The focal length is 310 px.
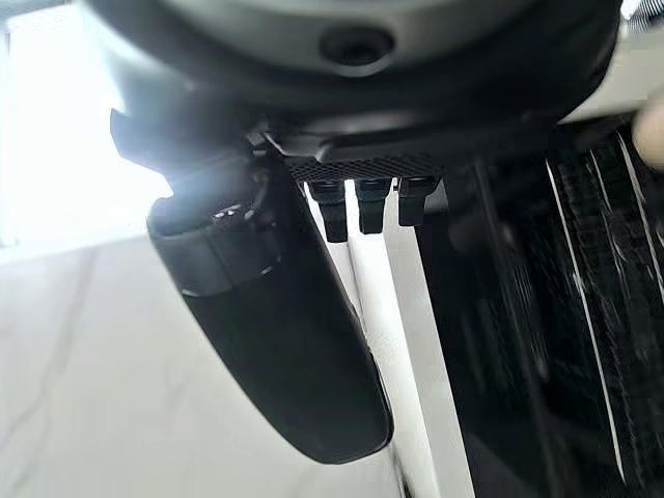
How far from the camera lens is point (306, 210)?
64 millimetres

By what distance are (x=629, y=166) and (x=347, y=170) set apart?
468mm

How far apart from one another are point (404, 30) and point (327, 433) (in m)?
0.09

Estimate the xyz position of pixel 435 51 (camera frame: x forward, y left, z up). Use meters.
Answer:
(0.043, -0.014, 0.028)

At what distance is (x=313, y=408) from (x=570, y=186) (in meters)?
0.46

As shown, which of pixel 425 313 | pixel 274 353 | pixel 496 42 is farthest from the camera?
pixel 425 313

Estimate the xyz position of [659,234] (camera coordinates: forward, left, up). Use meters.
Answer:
(0.372, -0.396, 0.029)

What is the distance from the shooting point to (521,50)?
4.4cm

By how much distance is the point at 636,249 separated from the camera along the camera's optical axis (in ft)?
1.23

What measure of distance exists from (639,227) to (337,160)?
19.25 inches

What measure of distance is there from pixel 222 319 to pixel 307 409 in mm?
32

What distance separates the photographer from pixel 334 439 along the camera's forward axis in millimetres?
82

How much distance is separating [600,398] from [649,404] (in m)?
0.06

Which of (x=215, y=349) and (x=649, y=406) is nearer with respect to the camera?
(x=215, y=349)

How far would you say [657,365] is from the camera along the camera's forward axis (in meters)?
0.37

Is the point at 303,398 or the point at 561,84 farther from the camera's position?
the point at 303,398

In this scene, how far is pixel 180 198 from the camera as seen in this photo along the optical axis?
0.06 meters

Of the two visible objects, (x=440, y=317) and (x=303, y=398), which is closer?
(x=303, y=398)

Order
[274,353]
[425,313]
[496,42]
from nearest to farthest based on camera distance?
[496,42], [274,353], [425,313]

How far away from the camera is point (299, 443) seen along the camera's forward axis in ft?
0.27

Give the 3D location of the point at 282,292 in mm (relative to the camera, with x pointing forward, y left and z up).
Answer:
(61, 9, -6)

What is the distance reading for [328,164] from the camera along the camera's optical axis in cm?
7.5

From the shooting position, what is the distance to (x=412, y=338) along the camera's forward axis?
1.130ft
